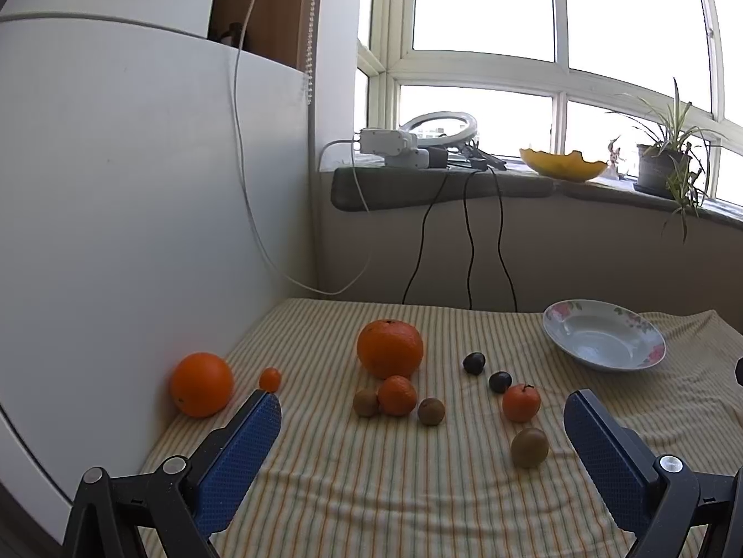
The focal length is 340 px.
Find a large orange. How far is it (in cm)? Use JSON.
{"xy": [388, 346], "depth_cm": 34.4}
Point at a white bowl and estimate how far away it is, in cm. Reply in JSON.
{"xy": [605, 336], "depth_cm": 43.3}
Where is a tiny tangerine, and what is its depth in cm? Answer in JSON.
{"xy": [270, 379], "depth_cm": 32.4}
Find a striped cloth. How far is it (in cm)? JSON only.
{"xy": [402, 531], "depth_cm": 19.3}
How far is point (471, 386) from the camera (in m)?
0.353
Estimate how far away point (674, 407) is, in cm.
29.3
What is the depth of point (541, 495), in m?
0.220
